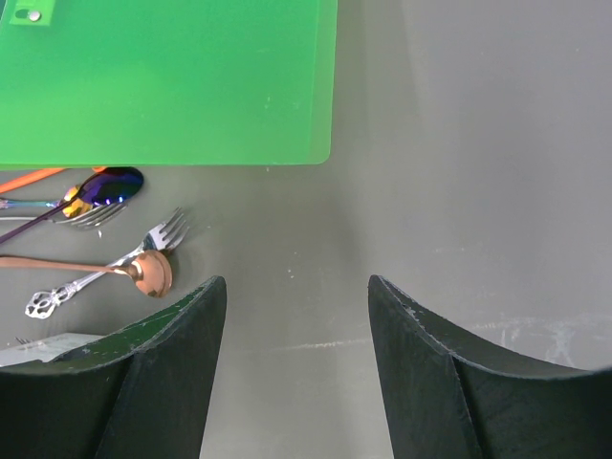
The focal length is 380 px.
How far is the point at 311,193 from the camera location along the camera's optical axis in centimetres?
29.8

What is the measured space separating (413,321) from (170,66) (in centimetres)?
22.0

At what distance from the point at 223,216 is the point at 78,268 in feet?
0.486

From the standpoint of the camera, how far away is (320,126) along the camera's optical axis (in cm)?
20.8

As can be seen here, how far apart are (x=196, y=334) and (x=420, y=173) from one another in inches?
8.73

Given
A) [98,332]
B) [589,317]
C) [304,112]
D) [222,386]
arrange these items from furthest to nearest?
1. [98,332]
2. [222,386]
3. [589,317]
4. [304,112]

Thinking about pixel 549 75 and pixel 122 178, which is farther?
pixel 122 178

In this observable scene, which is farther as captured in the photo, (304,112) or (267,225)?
(267,225)

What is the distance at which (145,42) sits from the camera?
24.4 centimetres

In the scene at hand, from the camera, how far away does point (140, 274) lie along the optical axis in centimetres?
29.9

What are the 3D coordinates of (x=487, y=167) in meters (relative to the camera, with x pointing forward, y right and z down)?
(0.269, 0.131, -0.047)

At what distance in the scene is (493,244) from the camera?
26.8 centimetres

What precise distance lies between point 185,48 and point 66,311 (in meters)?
0.264

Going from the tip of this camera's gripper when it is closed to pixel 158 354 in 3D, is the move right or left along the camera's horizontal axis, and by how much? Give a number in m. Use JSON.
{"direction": "left", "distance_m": 0.027}

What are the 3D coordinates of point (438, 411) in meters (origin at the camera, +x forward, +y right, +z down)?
(0.073, 0.026, 0.035)

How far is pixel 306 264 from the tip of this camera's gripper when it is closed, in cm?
14.9

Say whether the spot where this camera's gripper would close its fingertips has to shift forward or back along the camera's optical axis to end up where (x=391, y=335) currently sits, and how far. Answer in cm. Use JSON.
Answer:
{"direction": "back", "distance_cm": 3.8}

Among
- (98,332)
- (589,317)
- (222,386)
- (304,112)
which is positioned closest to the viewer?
(304,112)

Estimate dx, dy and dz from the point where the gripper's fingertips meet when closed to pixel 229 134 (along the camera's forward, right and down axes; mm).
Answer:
(66, -40, -77)

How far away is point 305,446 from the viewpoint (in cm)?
29.6

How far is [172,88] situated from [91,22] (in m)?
0.089

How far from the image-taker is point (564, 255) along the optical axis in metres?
0.258

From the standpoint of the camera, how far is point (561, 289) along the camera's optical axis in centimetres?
25.8

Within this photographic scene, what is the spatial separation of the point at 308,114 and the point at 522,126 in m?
0.162

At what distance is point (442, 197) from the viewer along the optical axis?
0.905ft

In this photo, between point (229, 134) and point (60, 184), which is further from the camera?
point (60, 184)

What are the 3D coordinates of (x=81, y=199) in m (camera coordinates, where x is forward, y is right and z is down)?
(0.323, -0.195, -0.029)
